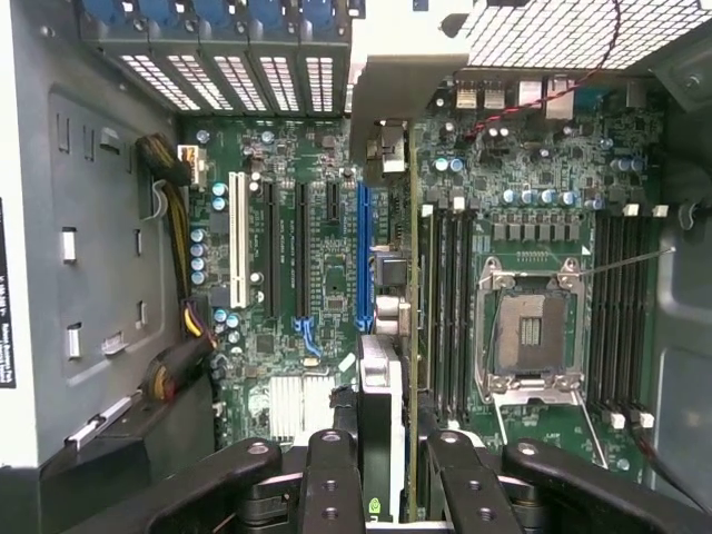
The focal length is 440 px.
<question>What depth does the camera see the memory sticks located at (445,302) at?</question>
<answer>approximately 29.8 cm</answer>
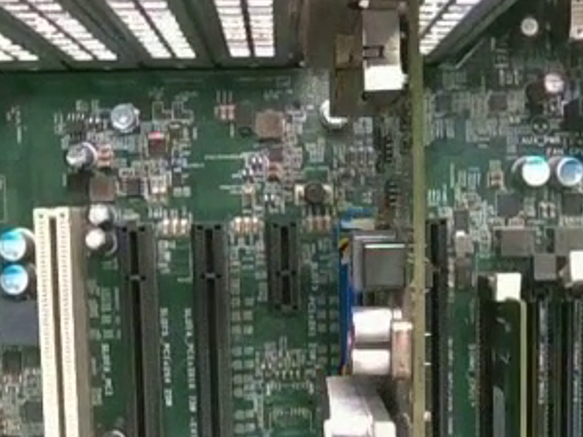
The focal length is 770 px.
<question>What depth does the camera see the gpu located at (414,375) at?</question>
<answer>approximately 12.7 cm</answer>
